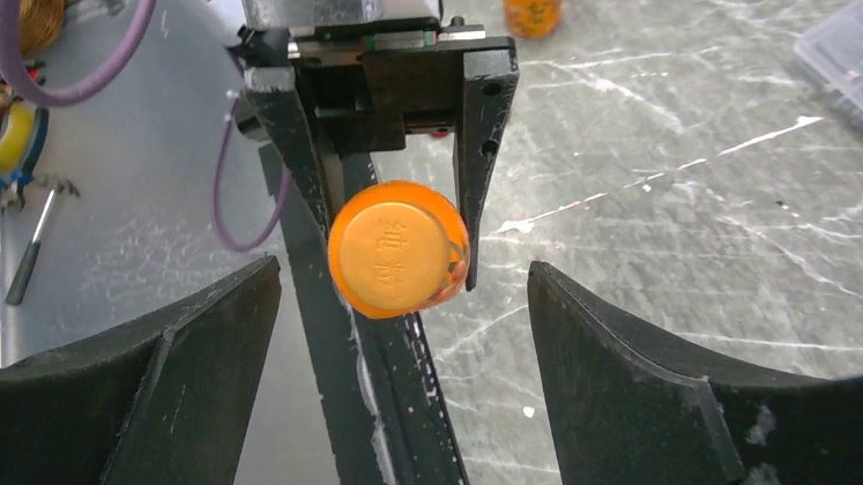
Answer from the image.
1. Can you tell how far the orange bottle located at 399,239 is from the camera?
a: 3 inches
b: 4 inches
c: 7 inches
c
